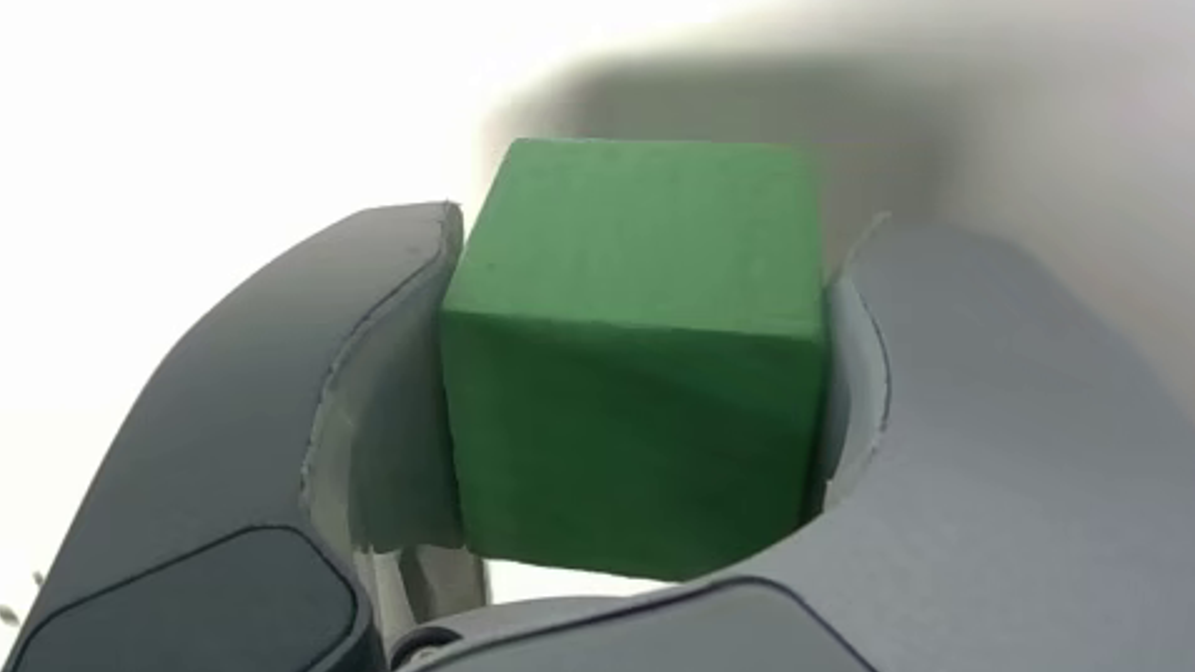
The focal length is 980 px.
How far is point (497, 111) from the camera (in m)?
0.179
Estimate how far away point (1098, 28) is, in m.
0.147
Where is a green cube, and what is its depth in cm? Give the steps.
Location: (635, 347)
Edges: (441, 355), (824, 363)
Size in the image = √((824 - 441)² + (363 - 355)²) = 383 px
True size ≈ 3.9 cm
Distance from the camera = focal length · true size / size in the image = 980 · 3.9 / 383 = 10.0 cm
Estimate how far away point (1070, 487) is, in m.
0.067
